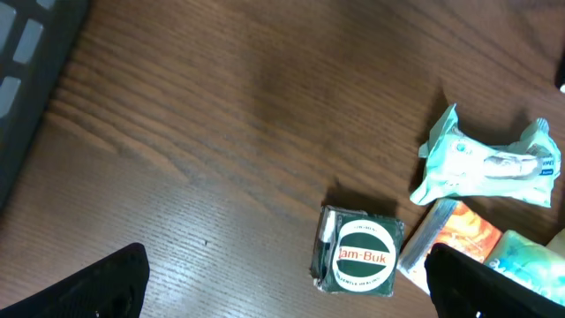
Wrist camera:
Does the end effector have to travel left to line up with the green Zam-Buk box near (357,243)?
A) Yes
B) No
Answer:
B
How far forward of the tool tip is the green Zam-Buk box, along the tool axis?
A) 2.7 inches
B) 3.8 inches
Answer:
B
Left or right: where is the pale green wipes packet near (473,168) relative to the jaws?
A) left
B) right
Answer:
B
Distance from the jaw tips to the pale green wipes packet near (473,168) along the approach axis?
A) 4.6 inches
B) 10.2 inches
C) 2.1 inches
Answer:
A
